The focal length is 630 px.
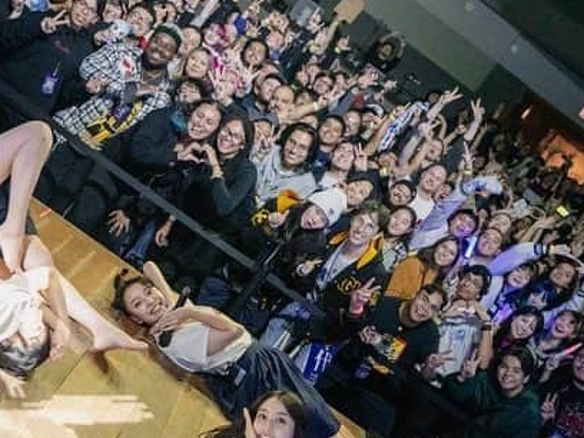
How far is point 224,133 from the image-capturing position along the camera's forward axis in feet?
14.3

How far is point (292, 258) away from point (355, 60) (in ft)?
23.1

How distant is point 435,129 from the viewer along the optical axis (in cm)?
989

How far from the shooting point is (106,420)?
3.19 m

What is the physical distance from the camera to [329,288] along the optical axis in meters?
4.69

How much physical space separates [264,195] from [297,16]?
7390 millimetres

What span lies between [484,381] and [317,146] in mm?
2168

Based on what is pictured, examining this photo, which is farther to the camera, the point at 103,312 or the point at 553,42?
the point at 553,42

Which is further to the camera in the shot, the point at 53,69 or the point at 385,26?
the point at 385,26

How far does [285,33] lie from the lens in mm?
8282

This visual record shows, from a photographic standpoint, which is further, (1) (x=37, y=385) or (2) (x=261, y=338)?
(2) (x=261, y=338)

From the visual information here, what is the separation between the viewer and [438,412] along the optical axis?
4666 millimetres

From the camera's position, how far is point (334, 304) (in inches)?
182

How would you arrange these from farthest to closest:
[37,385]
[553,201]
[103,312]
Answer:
[553,201] → [103,312] → [37,385]

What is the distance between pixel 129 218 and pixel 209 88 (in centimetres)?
113

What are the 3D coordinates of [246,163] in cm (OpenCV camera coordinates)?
(-34, -42, 454)

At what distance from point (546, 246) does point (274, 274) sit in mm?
3657

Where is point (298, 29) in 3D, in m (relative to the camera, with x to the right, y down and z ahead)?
(0.09, -2.92, 9.34)

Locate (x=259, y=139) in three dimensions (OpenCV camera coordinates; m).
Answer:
(-0.25, -0.62, 4.76)

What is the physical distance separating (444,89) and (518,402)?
7.65 m

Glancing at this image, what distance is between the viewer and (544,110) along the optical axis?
38.4ft

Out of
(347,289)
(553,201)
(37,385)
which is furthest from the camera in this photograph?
(553,201)

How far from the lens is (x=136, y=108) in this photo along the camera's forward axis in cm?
448
